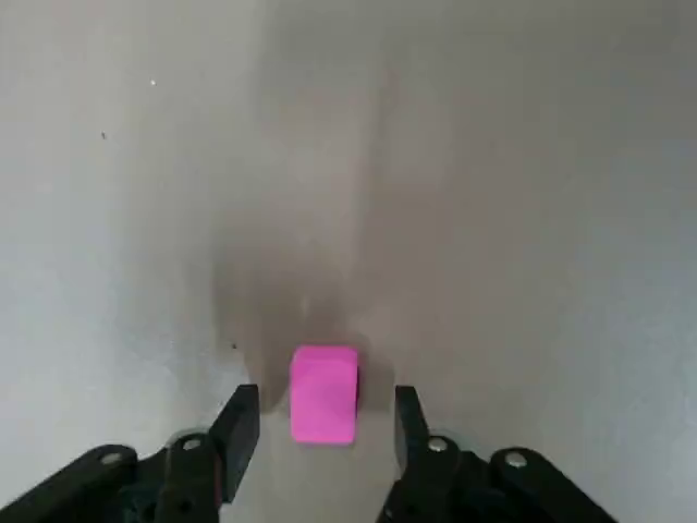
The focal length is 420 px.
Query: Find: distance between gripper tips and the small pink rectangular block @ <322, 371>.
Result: 0.018 metres
